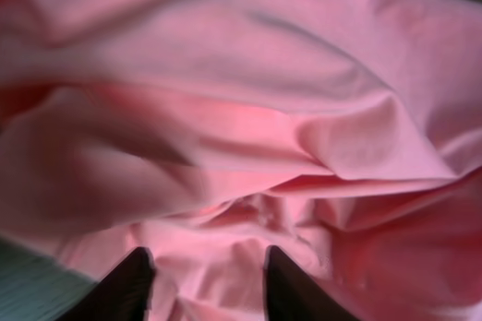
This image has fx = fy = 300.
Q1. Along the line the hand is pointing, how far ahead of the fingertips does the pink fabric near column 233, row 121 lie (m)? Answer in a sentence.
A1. In the gripper's forward direction, the gap from the tips to the pink fabric near column 233, row 121 measures 0.056 m.

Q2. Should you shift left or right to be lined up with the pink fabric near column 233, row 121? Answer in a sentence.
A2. Relative to the end effector, the pink fabric near column 233, row 121 falls on the right.

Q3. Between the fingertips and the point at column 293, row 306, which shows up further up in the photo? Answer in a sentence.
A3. The fingertips are further up in the photo.

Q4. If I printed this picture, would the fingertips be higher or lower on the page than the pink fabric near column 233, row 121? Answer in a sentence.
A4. In the picture, the fingertips appear lower than the pink fabric near column 233, row 121.

